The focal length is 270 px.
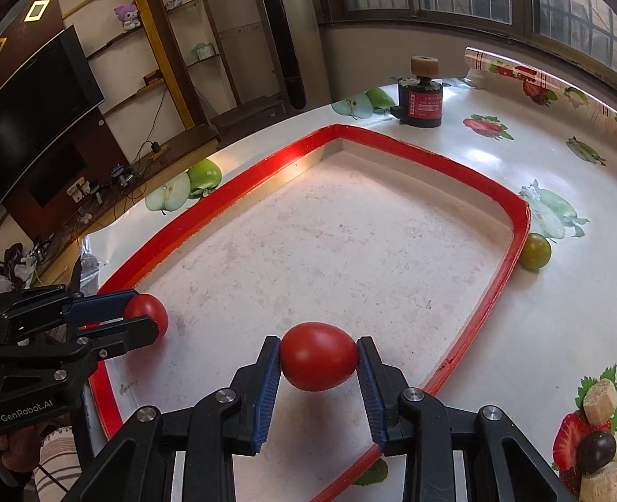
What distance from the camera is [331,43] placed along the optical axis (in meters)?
1.543

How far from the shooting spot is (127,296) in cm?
15.4

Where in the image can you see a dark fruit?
[597,449]

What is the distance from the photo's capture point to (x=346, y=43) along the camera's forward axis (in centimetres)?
145.6

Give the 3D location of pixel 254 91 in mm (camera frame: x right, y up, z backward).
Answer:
(-421, 1234, -1799)

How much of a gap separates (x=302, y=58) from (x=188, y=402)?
6.347 feet

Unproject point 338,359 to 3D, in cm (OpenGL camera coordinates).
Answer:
(1.2, -4.3, -10.3)

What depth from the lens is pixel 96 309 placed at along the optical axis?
136mm

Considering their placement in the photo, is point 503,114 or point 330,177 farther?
point 503,114

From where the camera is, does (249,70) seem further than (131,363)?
Yes

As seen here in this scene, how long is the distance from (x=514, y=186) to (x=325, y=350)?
24.0cm

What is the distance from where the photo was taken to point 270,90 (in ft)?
6.019

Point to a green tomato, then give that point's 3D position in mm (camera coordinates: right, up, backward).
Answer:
(536, 252), at (153, 3, -136)

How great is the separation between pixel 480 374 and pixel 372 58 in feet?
6.130

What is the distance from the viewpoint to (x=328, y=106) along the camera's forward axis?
321 mm

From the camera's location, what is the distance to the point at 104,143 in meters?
1.386

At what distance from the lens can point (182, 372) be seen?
0.478 feet

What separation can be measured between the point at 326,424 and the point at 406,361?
53 mm

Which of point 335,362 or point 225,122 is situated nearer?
point 335,362
